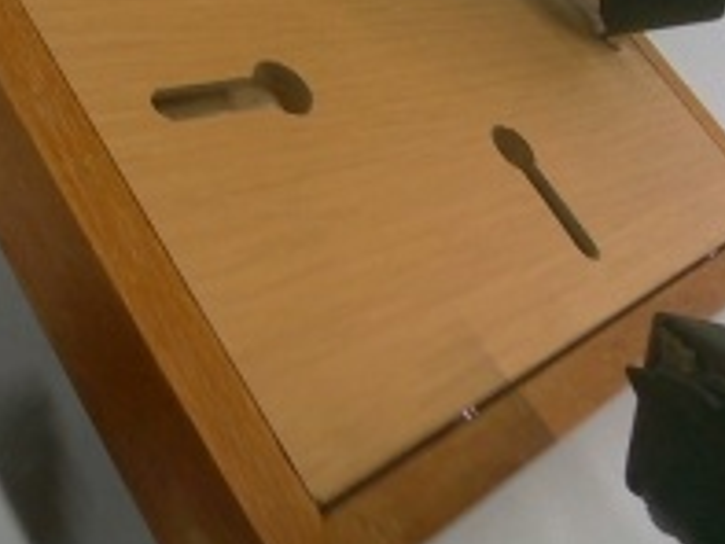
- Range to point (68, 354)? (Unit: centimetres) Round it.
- About 8 cm.
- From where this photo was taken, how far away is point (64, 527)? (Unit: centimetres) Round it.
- Roughly 10 cm from the viewpoint.
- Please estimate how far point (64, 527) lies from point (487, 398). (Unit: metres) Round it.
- It's about 0.06 m.
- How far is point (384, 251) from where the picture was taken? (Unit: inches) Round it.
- Looks like 5 in.
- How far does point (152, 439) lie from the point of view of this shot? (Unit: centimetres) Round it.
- Maybe 9 cm.
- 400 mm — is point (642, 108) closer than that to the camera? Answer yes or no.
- Yes.
